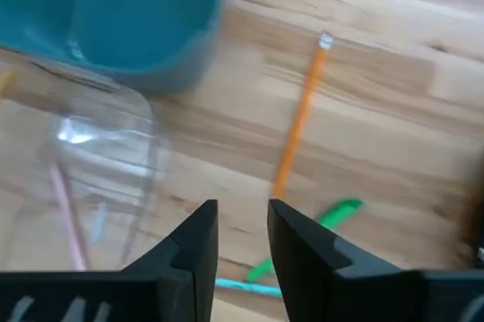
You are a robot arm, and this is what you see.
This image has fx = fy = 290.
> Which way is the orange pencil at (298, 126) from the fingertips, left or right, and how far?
Right 7.2 centimetres.
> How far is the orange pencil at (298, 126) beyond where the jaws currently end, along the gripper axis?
20.1 centimetres.
